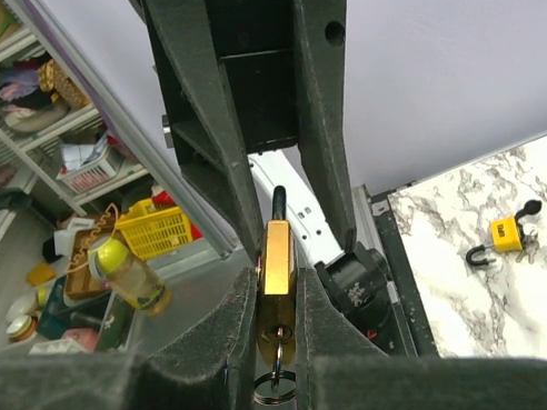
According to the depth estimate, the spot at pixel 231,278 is eight hundred twenty-one millimetres from the camera.
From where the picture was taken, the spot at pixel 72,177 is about two thousand three hundred forty-four millimetres away.
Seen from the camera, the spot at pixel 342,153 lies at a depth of one hundred sixty millimetres.
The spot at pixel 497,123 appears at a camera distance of seven hundred forty-seven millimetres.
